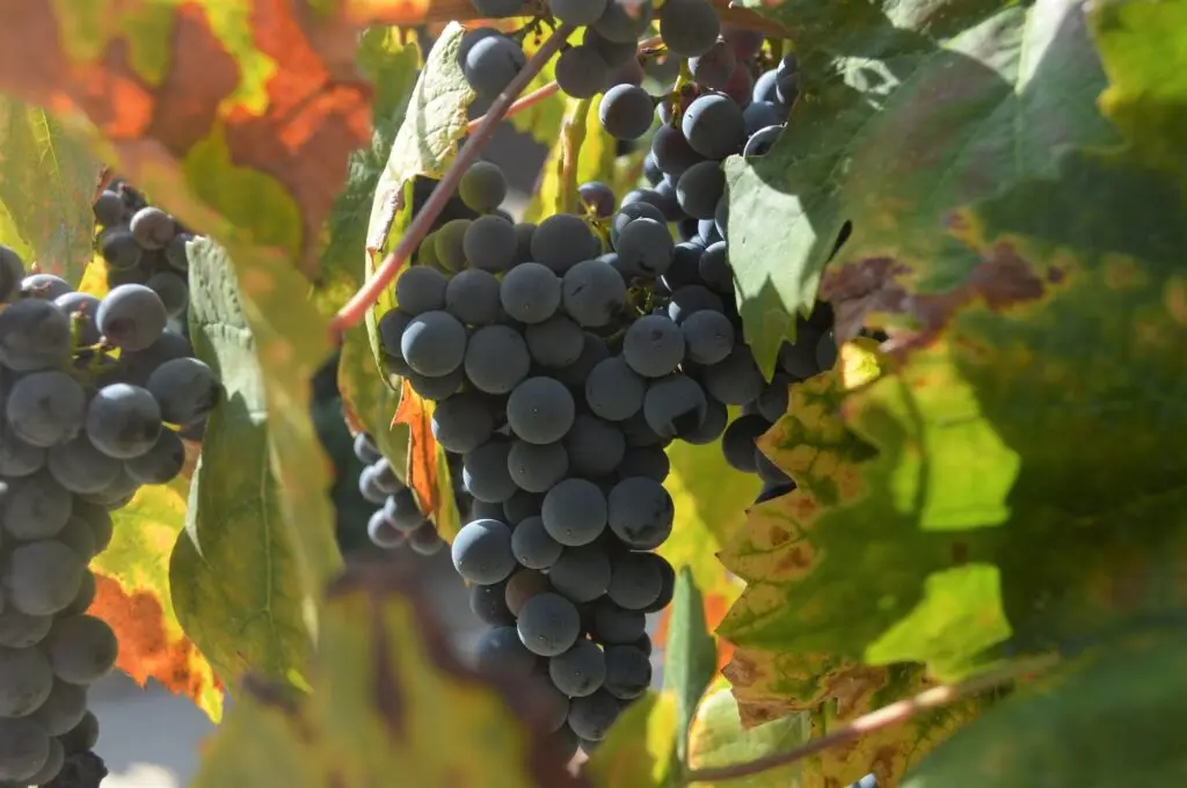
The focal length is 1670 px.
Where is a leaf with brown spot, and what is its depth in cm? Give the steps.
Pixel: (151, 599)
Edges: (132, 500), (210, 719)
Span in the image = sqrt((210 - 132)^2 + (719 - 500)^2) = 232 px
Real span ≈ 5.9 cm
Distance from the camera = focal length * real span / span in the image = 1670 * 5.9 / 232 = 42.5 cm
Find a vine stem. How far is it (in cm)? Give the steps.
Pixel: (444, 189)
Edges: (333, 341), (565, 26)
Span in the image = sqrt((565 - 333)^2 + (341 - 26)^2) = 391 px
Real span ≈ 7.4 cm
Distance from the camera = focal length * real span / span in the image = 1670 * 7.4 / 391 = 31.6 cm
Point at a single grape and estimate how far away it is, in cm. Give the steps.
Pixel: (124, 421)
Edges: (90, 402), (155, 438)
Span in the image = sqrt((155 - 90)^2 + (438 - 402)^2) = 74 px
Real span ≈ 1.5 cm
Distance from the camera = focal length * real span / span in the image = 1670 * 1.5 / 74 = 33.9 cm
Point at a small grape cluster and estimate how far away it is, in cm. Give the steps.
Pixel: (550, 442)
Edges: (493, 166), (602, 736)
Span in the image = sqrt((602 - 493)^2 + (736 - 166)^2) = 580 px
Real span ≈ 12.2 cm
Distance from the camera = focal length * real span / span in the image = 1670 * 12.2 / 580 = 35.1 cm
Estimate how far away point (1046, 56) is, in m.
0.310
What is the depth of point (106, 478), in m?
0.354
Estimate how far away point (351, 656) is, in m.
0.231
